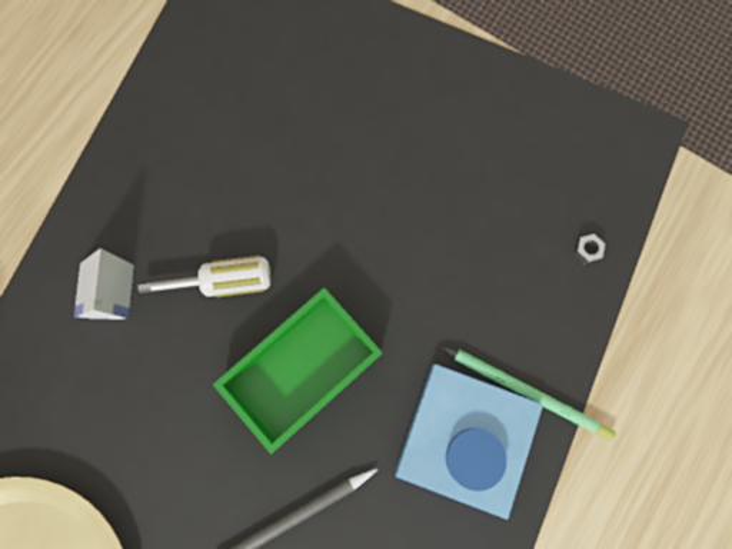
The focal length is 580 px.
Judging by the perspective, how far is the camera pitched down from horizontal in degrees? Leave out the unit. 80
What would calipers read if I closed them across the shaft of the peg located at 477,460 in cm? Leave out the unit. 4
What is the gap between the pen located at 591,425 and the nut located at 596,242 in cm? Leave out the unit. 11
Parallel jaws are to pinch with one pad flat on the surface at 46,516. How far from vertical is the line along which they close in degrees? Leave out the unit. 0
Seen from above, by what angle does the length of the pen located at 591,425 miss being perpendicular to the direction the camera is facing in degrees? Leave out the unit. 28
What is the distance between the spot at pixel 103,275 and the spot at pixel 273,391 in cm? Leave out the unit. 15
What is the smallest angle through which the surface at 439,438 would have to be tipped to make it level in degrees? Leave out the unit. 1
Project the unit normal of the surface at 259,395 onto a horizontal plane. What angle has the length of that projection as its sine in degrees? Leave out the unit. 0
